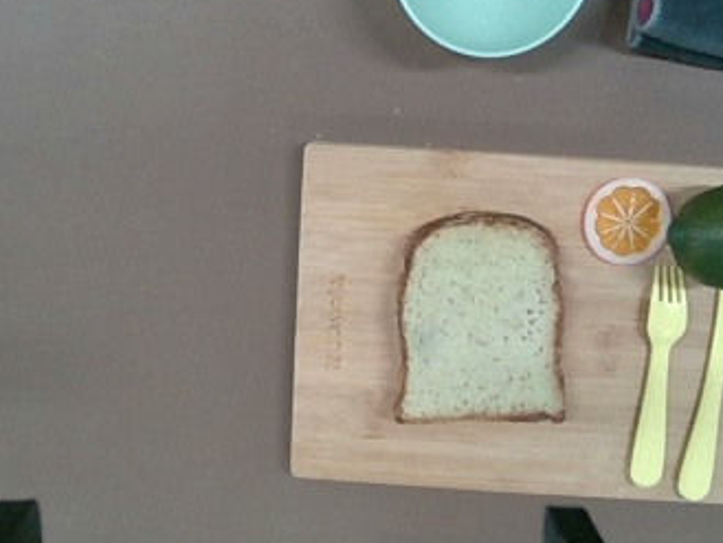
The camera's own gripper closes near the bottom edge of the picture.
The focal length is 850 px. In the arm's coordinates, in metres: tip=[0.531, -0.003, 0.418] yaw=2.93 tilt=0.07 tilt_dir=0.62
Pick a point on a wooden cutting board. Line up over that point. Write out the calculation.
Wooden cutting board: pixel (368, 196)
Spot straight below the gripper: (363, 205)
Offset right in the image ≈ 0.003 m
Offset up in the image ≈ 0.006 m
Image right, in the arm's axes = (cos(yaw), sin(yaw)) = (cos(2.93), sin(2.93)) = (-0.978, 0.210)
Image up, in the arm's axes = (-sin(yaw), cos(yaw)) = (-0.210, -0.978)
Move = offset right × image right + offset up × image up = 0.003 × (-0.978, 0.210) + 0.006 × (-0.210, -0.978) = (-0.004, -0.005) m
New position = tip + move = (0.531, -0.003) + (-0.004, -0.005) = (0.527, -0.008) m
Distance to move = √((-0.004)² + (-0.005)²) = 0.006 m
Lined up before the move (within 0.02 m)? 0.006 < 0.02, so yes
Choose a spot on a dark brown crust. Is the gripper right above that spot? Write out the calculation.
Dark brown crust: pixel (491, 218)
Spot straight below the gripper: (363, 205)
Offset right in the image ≈ 0.082 m
Offset up in the image ≈ -0.007 m
Image right, in the arm's axes = (cos(yaw), sin(yaw)) = (cos(2.93), sin(2.93)) = (-0.978, 0.210)
Image up, in the arm's axes = (-sin(yaw), cos(yaw)) = (-0.210, -0.978)
Move = offset right × image right + offset up × image up = 0.082 × (-0.978, 0.210) + (-0.007) × (-0.210, -0.978) = (-0.079, 0.024) m
New position = tip + move = (0.531, -0.003) + (-0.079, 0.024) = (0.452, 0.021) m
Distance to move = √((-0.079)² + 0.024²) = 0.083 m
Lined up (within 0.02 m)? 0.083 ≥ 0.02, so no
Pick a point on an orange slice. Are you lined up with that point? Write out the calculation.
Orange slice: pixel (627, 212)
Spot straight below the gripper: (363, 205)
Offset right in the image ≈ 0.173 m
Offset up in the image ≈ -0.005 m
Image right, in the arm's axes = (cos(yaw), sin(yaw)) = (cos(2.93), sin(2.93)) = (-0.978, 0.210)
Image up, in the arm's axes = (-sin(yaw), cos(yaw)) = (-0.210, -0.978)
Move = offset right × image right + offset up × image up = 0.173 × (-0.978, 0.210) + (-0.005) × (-0.210, -0.978) = (-0.168, 0.041) m
New position = tip + move = (0.531, -0.003) + (-0.168, 0.041) = (0.363, 0.038) m
Distance to move = √((-0.168)² + 0.041²) = 0.173 m
Lined up (within 0.02 m)? 0.173 ≥ 0.02, so no
